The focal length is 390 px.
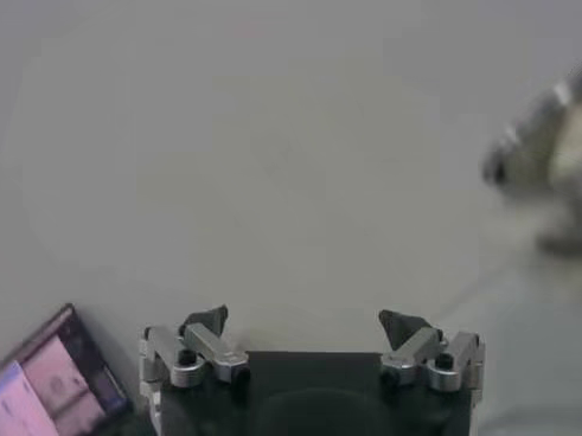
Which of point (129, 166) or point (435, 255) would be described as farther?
point (129, 166)

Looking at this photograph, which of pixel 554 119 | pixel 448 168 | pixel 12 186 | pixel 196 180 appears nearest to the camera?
pixel 554 119

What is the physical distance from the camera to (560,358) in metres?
0.426

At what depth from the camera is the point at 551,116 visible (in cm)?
43.8

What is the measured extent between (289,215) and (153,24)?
402 millimetres

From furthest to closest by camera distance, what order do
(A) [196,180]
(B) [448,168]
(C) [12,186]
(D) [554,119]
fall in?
(C) [12,186], (A) [196,180], (B) [448,168], (D) [554,119]

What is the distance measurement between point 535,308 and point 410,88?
1.204 feet

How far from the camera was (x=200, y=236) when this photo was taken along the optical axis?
71.3 cm

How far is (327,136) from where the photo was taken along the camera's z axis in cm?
65.0

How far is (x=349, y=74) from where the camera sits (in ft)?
2.060

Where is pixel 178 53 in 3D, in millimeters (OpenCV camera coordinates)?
(-193, -281, 666)

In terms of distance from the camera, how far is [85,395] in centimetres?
75.0

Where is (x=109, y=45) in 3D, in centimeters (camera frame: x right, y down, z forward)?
(-32.0, -30.4, 68.3)

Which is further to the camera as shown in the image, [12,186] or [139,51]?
[12,186]

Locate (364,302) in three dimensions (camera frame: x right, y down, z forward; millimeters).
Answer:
(128, 148, 681)

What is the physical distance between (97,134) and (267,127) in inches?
12.56

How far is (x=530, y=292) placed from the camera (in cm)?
54.7

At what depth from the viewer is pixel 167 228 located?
0.721 meters

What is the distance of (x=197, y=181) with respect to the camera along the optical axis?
0.698m

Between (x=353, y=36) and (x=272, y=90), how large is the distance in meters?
0.155

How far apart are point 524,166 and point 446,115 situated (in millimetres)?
212

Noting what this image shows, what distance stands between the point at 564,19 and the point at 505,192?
392 mm

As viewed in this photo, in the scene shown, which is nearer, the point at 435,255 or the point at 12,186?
the point at 435,255
